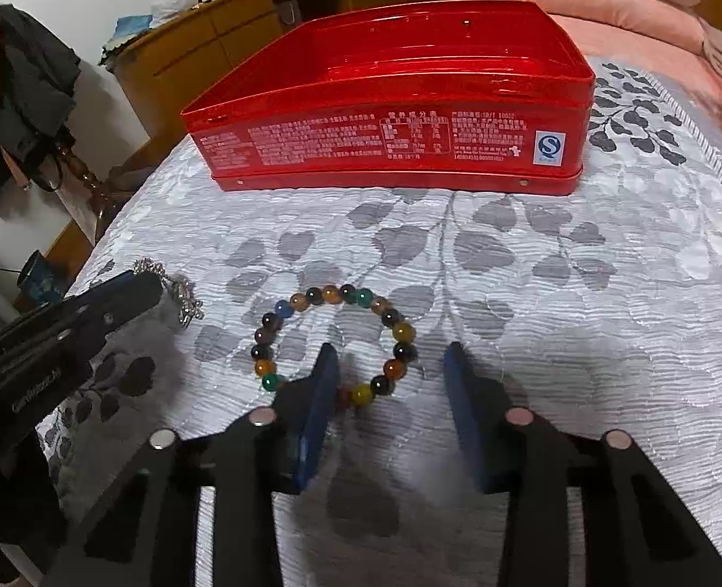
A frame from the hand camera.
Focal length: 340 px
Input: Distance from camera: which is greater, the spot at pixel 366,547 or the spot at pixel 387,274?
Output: The spot at pixel 387,274.
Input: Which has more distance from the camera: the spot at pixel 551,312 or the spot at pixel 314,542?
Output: The spot at pixel 551,312.
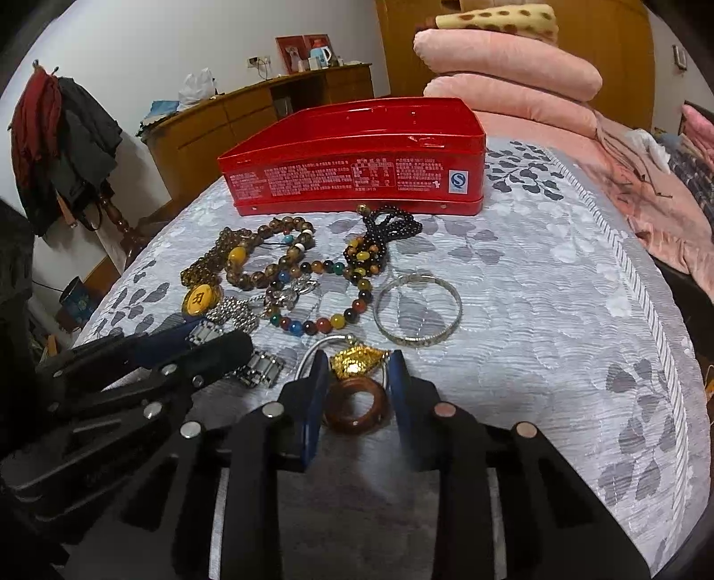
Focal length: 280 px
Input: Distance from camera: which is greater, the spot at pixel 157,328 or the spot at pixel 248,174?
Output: The spot at pixel 248,174.
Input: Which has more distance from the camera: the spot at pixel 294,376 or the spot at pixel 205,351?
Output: The spot at pixel 294,376.
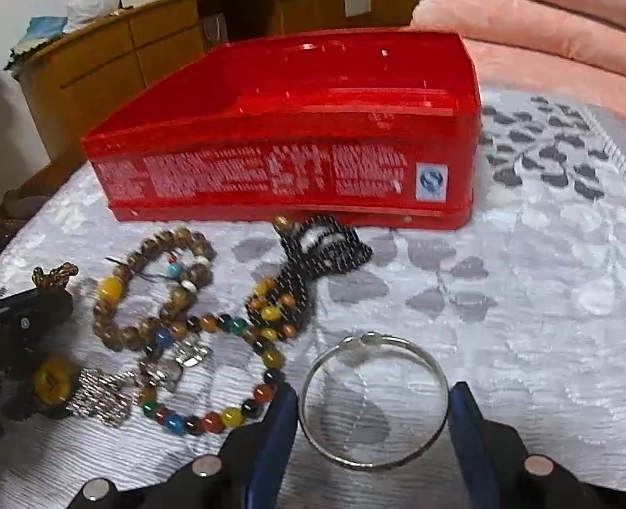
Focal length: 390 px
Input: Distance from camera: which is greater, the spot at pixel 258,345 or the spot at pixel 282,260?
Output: The spot at pixel 282,260.
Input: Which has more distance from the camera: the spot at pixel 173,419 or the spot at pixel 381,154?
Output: The spot at pixel 381,154.
